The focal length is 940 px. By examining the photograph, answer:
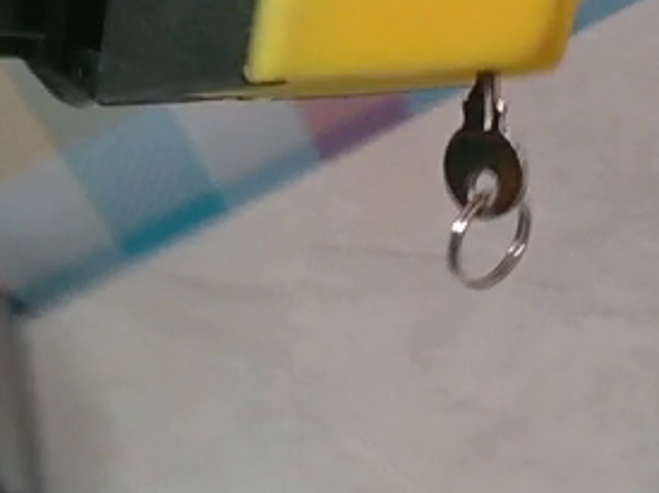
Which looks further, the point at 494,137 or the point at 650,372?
the point at 650,372

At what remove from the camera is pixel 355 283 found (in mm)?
605

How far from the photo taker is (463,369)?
0.512m

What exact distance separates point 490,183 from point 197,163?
65.6cm

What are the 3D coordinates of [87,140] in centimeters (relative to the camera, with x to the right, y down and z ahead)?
(-17.6, -8.0, 73.4)

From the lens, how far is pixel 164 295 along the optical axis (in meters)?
0.673

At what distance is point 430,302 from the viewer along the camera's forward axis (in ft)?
1.850

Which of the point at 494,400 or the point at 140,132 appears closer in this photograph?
the point at 494,400

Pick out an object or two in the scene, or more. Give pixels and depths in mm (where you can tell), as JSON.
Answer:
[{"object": "small silver split ring", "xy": [492, 242]}, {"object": "tiny thin dark metal key", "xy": [482, 159], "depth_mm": 130}]

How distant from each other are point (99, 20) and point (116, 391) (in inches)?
18.91

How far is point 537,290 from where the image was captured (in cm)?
53.6

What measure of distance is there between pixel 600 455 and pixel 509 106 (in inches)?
13.17

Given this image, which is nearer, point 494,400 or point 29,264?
point 494,400

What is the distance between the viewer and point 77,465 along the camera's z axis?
571 millimetres

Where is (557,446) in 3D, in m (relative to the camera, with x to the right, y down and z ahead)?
(0.111, 0.098, 0.450)

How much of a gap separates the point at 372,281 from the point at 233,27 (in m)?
0.482

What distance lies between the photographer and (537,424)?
46.5 cm

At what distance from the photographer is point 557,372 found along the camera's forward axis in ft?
1.590
